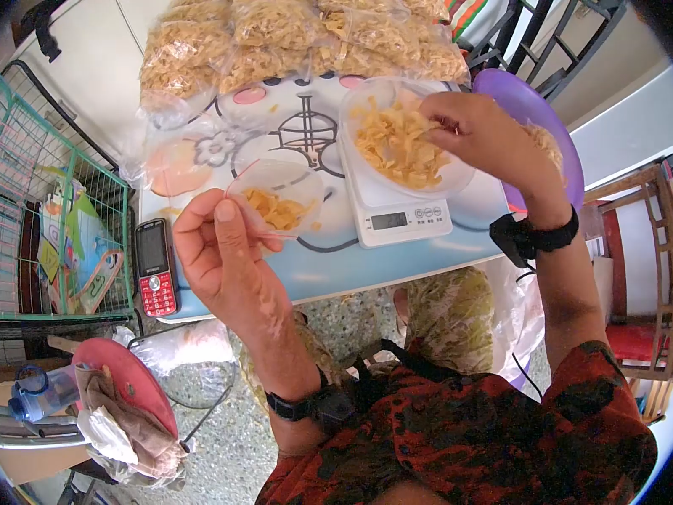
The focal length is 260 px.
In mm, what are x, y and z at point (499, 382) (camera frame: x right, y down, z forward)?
(204, 160, 246)

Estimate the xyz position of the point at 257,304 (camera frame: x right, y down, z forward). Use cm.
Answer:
(-5.6, 3.7, 17.8)

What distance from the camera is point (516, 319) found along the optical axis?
14.36 inches

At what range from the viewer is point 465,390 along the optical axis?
25.5cm

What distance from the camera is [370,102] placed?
0.922 ft

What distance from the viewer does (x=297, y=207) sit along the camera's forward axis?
0.26 metres

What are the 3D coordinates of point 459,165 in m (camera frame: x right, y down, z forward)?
(0.163, -0.114, 0.303)

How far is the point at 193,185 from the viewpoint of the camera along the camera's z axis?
302 millimetres

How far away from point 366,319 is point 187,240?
732mm

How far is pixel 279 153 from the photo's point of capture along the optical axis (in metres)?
0.33

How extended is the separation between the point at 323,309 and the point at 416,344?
17.15 inches

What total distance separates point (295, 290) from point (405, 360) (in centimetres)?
26.4

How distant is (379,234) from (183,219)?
22.3cm

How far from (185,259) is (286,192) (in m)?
0.14

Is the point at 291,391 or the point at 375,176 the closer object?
the point at 291,391

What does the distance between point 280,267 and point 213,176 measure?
0.15m

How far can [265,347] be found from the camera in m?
0.20

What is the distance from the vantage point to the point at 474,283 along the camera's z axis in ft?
1.18

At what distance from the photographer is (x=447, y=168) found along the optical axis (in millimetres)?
299
